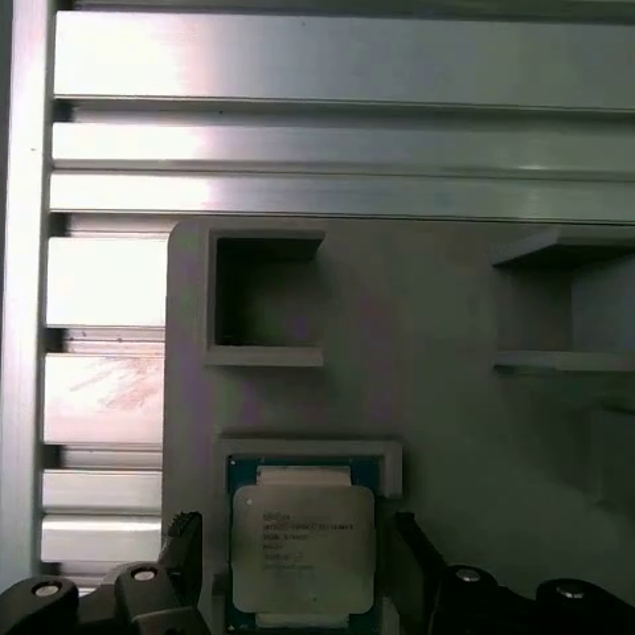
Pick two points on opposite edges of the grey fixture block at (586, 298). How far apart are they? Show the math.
True span: about 3.8 cm
Edges: (586, 228), (586, 371)
Apparent span = 371 - 228 = 143 px
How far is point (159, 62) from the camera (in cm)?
18.2
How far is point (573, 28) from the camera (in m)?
0.183
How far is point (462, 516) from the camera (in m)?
0.172
